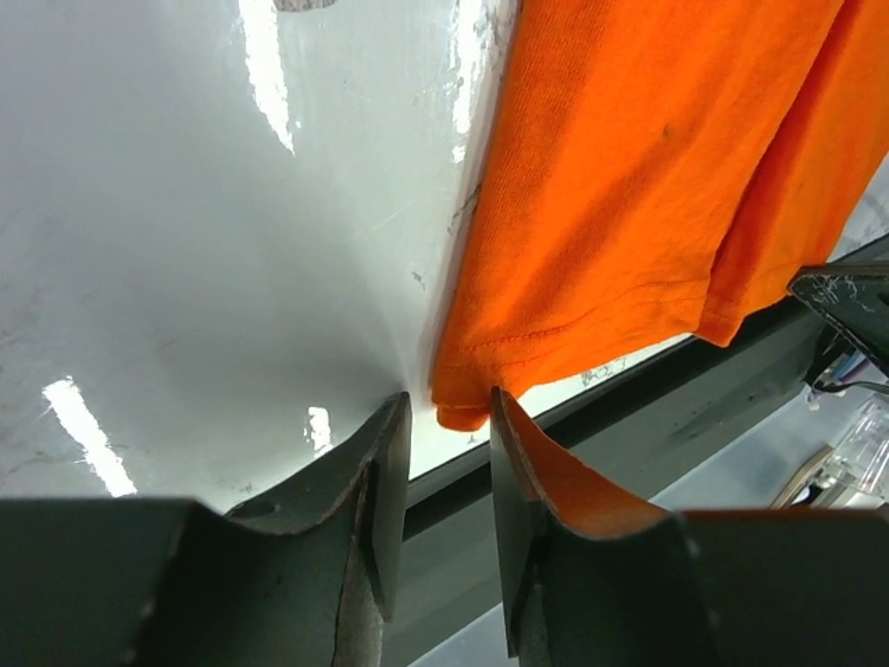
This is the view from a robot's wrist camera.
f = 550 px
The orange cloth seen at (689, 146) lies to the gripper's right.
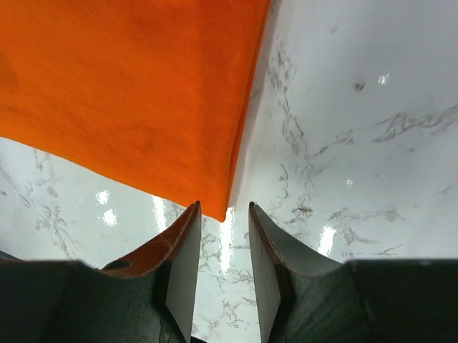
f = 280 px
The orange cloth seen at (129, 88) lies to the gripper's left.
